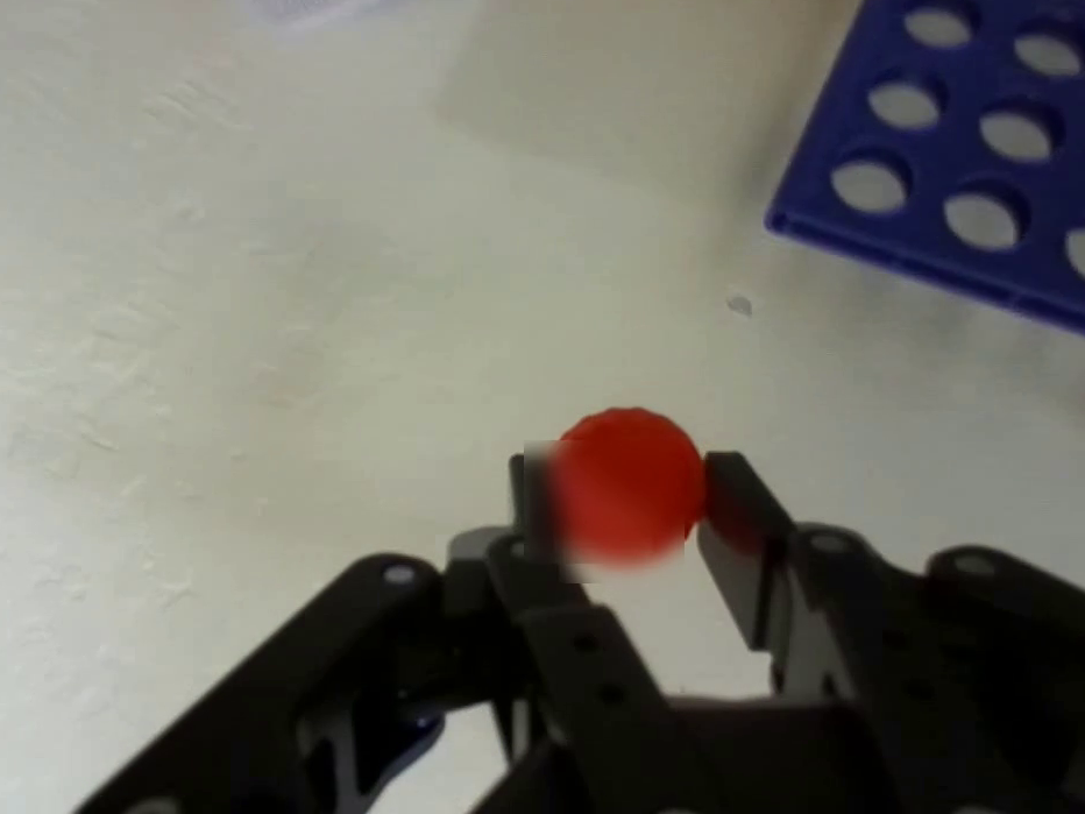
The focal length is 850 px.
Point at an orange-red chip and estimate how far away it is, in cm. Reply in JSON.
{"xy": [630, 475], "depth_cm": 15.5}
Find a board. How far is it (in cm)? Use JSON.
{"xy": [1062, 192], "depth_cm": 25.4}
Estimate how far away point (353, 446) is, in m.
0.399
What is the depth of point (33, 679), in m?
0.386
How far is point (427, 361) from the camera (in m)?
0.405
